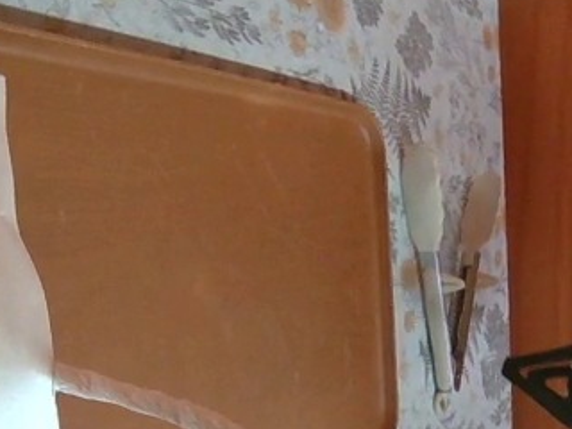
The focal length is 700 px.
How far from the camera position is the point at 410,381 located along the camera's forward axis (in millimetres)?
593

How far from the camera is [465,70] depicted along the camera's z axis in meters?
0.729

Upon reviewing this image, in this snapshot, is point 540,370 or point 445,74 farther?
point 445,74

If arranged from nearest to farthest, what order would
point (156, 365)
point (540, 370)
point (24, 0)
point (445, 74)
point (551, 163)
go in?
point (24, 0), point (156, 365), point (540, 370), point (445, 74), point (551, 163)

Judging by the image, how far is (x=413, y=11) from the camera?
25.28 inches

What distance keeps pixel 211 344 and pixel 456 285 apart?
0.321 meters

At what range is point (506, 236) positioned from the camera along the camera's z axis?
847 mm

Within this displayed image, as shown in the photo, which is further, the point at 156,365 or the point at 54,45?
the point at 156,365

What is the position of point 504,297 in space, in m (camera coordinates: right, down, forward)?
(0.249, 0.095, 0.786)

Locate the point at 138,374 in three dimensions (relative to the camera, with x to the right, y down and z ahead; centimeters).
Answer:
(-7.6, 8.2, 35.3)

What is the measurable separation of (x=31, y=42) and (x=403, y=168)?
36.3cm

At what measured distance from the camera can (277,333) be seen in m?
0.445

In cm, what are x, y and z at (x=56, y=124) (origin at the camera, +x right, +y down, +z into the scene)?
(-10.6, -4.1, 32.9)

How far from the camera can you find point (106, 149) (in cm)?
35.0

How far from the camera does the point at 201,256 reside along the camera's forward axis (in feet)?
1.299

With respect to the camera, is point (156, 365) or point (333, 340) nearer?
point (156, 365)

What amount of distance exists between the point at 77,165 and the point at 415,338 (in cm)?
37.0

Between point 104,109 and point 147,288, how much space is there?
92 millimetres

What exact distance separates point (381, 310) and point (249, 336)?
0.527ft

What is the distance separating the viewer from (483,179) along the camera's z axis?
725 mm

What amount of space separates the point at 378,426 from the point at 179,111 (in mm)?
298

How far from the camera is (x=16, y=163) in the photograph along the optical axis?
1.019 feet

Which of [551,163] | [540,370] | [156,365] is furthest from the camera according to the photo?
[551,163]
